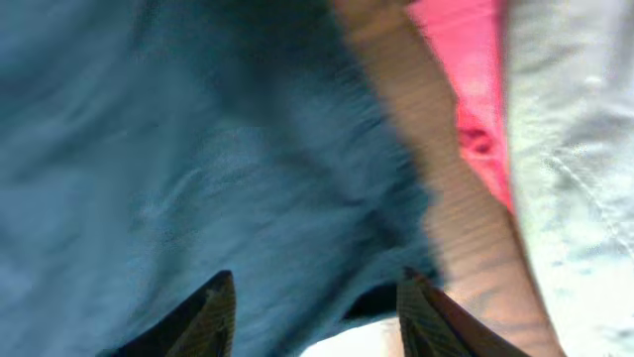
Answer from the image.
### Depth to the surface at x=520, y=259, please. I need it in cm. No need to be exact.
21 centimeters

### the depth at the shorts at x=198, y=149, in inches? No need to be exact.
7 inches

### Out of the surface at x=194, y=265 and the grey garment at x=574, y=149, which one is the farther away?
the surface at x=194, y=265

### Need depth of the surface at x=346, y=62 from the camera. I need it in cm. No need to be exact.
17 centimeters

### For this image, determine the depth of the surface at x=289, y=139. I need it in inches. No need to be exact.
7 inches

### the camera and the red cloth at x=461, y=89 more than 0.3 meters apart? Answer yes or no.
no

